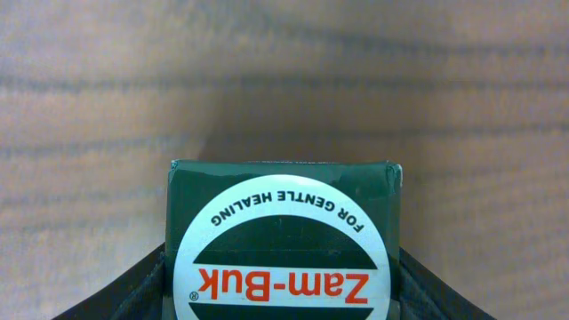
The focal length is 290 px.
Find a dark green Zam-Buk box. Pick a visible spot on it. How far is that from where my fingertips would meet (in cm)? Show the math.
Where the fingertips would meet: pixel (281, 264), depth ≈ 9.5 cm
Dark green Zam-Buk box: pixel (283, 227), depth ≈ 7.3 cm
Ahead = object depth - fingertip depth = 7.3 - 9.5 = -2.2 cm
Right of the fingertips ≈ 0.1 cm
Down from the fingertips ≈ -1.7 cm
Total distance = √(ahead² + right² + down²) = √((-2.2)² + 0.1² + (-1.7)²) = 2.8 cm
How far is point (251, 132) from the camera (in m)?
0.100
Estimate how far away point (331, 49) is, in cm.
10.0
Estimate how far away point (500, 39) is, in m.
0.101
